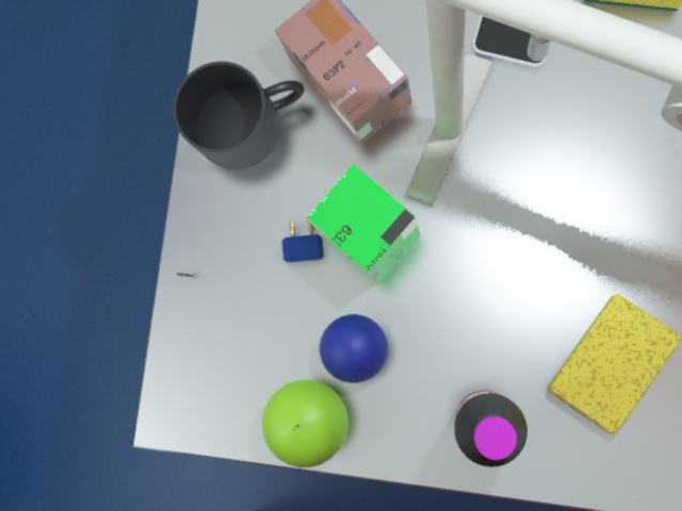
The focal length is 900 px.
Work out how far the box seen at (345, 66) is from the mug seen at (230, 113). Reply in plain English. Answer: Just about 0.154m.
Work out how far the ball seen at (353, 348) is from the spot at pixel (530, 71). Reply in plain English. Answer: Just about 0.339m.
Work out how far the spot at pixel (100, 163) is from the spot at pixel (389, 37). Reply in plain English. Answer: Just about 0.963m.
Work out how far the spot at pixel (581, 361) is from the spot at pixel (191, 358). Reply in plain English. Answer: Just about 0.388m.
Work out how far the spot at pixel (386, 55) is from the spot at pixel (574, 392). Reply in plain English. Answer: Just about 0.365m.
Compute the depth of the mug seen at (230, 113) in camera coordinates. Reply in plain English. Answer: Somewhere near 0.950m.
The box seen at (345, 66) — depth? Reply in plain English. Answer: Its depth is about 0.859m.
